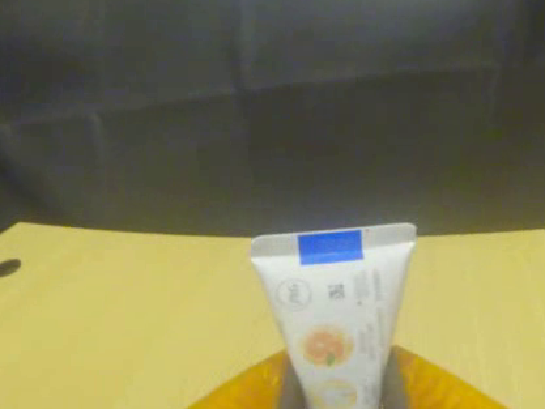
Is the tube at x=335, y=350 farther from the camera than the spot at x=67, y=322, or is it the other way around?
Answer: The spot at x=67, y=322, it's more distant.
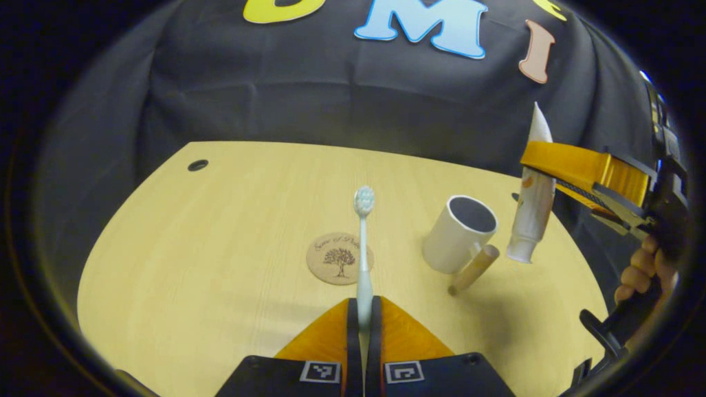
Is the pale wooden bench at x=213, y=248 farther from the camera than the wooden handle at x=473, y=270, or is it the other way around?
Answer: The pale wooden bench, it's more distant.
